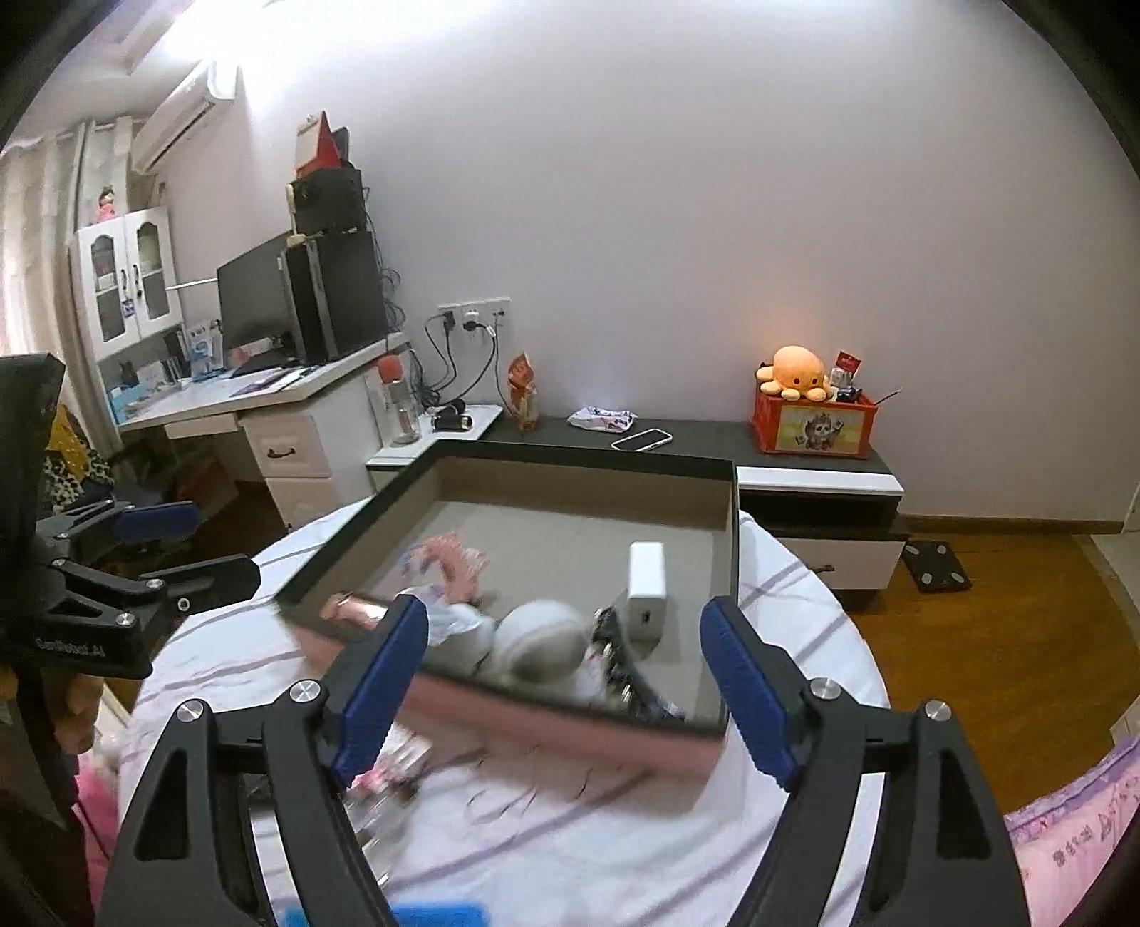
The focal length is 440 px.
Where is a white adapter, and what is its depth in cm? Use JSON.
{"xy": [647, 603], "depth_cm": 24.6}
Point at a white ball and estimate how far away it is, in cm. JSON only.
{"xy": [543, 639], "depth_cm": 19.5}
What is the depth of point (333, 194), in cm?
91.6
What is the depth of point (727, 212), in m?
0.955
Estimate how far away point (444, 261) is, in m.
1.198
